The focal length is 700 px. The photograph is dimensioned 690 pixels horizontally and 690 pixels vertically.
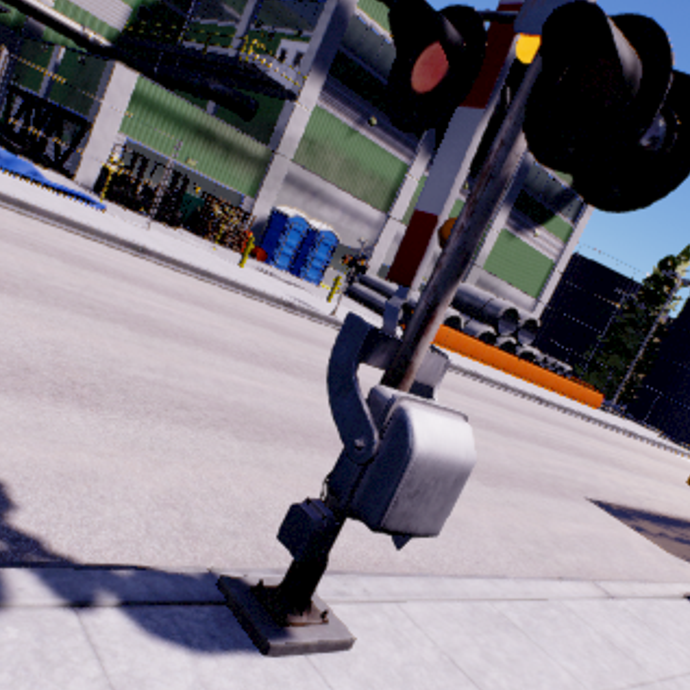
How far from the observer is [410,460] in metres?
3.60

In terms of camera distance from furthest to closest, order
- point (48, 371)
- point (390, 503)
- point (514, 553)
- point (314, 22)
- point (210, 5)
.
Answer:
1. point (210, 5)
2. point (314, 22)
3. point (514, 553)
4. point (48, 371)
5. point (390, 503)

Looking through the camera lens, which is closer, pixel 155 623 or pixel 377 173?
pixel 155 623

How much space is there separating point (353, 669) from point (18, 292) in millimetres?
8369

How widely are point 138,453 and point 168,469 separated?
33 centimetres

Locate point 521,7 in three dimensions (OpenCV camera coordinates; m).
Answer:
(0.99, -1.82, 3.99)

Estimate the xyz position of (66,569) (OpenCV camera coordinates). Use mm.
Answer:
(-1566, 1290, 3983)

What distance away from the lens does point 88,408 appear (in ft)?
24.1

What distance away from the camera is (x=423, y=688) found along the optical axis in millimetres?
4260

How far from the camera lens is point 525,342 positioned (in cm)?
4212

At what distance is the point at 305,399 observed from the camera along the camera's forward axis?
12.0m

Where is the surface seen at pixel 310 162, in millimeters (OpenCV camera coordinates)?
(-1588, -9054, 37103)

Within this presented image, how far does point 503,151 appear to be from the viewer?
12.9 feet

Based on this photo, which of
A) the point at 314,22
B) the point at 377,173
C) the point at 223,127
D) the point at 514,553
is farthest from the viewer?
the point at 377,173

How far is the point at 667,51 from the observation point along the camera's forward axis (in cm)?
313

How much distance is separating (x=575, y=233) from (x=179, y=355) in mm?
44551

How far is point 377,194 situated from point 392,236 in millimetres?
2601

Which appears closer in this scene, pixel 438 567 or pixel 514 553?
pixel 438 567

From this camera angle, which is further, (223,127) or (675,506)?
(223,127)

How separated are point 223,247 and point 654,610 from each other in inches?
1133

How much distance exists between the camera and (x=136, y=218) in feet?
91.7

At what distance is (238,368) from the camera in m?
12.0

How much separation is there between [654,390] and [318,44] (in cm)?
4462
